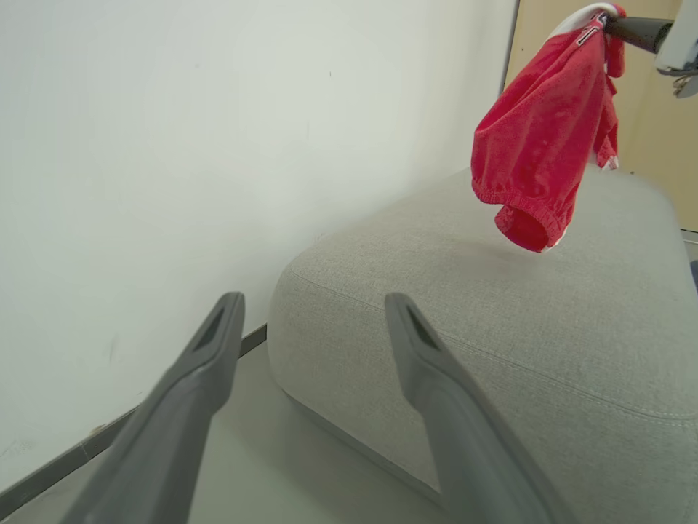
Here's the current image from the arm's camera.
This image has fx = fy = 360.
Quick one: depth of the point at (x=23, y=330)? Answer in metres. ~0.456 metres.
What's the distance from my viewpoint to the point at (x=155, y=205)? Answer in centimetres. ~57.3 centimetres.
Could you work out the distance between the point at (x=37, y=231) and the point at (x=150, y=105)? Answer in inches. ~9.7 inches.
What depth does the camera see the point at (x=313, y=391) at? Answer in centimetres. ~54.6 centimetres.
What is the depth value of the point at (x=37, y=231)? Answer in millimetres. ~446 millimetres.
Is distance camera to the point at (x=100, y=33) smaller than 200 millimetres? No.
